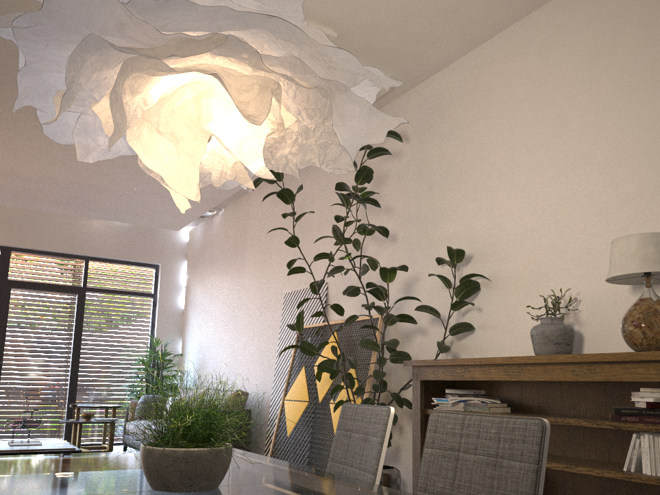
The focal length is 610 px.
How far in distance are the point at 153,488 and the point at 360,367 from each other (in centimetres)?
378

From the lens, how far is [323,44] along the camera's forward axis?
1.44 m

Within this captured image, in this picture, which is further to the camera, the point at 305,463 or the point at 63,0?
the point at 305,463

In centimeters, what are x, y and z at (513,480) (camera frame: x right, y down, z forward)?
(45, 57, 146)

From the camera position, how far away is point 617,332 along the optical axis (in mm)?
3362

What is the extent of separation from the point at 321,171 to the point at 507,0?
9.46 feet

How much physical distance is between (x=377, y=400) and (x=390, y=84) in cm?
318

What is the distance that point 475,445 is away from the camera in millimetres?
1611

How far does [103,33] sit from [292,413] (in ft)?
16.2

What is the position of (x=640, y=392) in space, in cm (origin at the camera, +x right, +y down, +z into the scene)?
(145, 68, 282)

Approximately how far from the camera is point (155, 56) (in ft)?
4.13

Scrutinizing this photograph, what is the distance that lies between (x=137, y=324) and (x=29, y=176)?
3.23m

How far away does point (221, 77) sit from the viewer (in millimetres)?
1477

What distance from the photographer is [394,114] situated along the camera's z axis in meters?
5.55

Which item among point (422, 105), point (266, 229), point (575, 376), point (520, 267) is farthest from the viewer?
point (266, 229)

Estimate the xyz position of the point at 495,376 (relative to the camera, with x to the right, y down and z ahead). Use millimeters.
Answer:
(970, 756, 3522)

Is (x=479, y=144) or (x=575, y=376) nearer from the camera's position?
(x=575, y=376)

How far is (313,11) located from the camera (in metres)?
4.31

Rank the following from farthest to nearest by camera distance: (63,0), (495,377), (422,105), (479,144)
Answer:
(422,105) > (479,144) > (495,377) > (63,0)

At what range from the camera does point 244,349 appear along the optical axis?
7.74 metres

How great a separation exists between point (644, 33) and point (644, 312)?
165cm

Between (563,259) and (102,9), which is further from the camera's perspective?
(563,259)

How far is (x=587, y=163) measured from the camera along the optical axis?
12.2 ft
